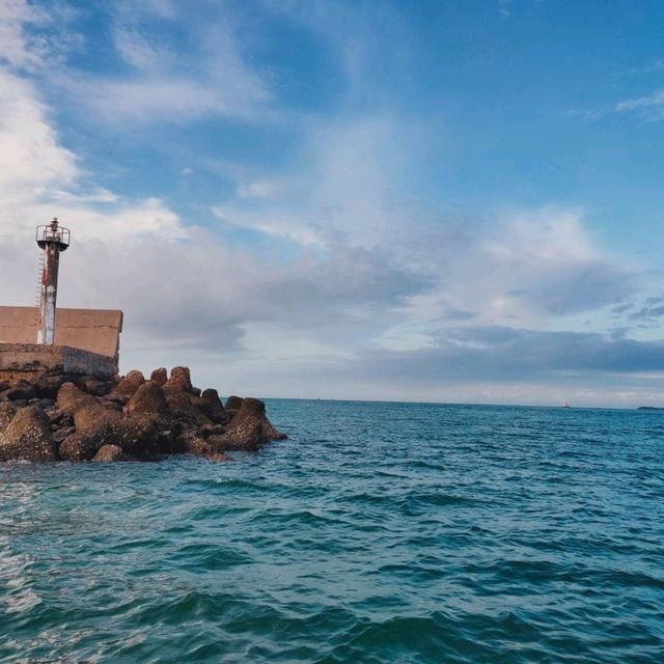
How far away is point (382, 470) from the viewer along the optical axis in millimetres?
20500

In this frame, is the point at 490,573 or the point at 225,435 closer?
the point at 490,573

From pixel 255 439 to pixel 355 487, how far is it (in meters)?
8.65

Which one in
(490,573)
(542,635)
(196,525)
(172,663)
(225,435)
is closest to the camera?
(172,663)

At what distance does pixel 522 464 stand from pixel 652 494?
677 cm

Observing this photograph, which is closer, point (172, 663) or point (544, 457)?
point (172, 663)

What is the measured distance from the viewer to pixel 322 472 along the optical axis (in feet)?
63.6

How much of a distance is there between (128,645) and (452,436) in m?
36.5

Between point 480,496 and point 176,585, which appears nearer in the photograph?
point 176,585

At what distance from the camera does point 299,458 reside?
23219 millimetres

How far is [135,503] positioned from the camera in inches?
501

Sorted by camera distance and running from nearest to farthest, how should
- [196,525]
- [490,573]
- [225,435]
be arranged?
[490,573] → [196,525] → [225,435]

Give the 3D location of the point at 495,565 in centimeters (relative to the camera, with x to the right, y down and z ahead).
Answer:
(263, 377, 920)

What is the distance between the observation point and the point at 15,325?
3409 centimetres

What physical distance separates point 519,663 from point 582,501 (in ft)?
35.2

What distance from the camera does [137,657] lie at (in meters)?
5.75

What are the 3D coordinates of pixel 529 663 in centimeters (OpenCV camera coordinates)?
(206, 345, 594)

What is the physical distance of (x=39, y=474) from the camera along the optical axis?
15.6 meters

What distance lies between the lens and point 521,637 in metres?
6.58

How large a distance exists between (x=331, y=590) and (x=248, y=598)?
45.0 inches

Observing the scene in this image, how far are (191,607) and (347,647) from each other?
2.09 m

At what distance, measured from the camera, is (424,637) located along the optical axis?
6.48 meters

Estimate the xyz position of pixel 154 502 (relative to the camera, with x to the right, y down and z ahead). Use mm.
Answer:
(-4043, 3878, 12984)
